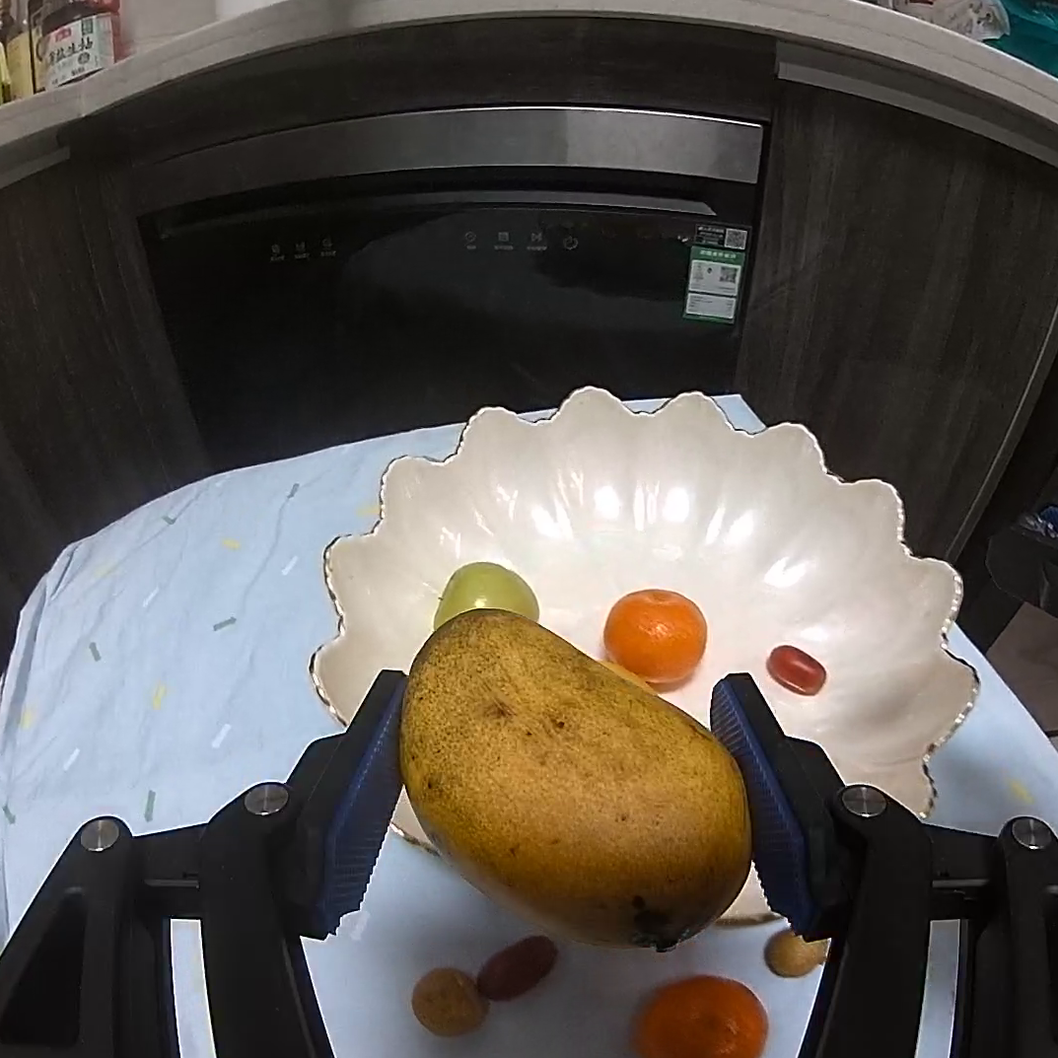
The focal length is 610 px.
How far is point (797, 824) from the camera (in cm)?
7.0
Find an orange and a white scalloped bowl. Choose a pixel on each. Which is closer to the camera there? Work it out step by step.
Orange: at (656, 634), depth ≈ 25.5 cm
White scalloped bowl: at (600, 501), depth ≈ 34.5 cm
Depths: 25.5 < 34.5
Closer: orange
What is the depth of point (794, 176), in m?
0.39
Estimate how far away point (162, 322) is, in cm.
52.4
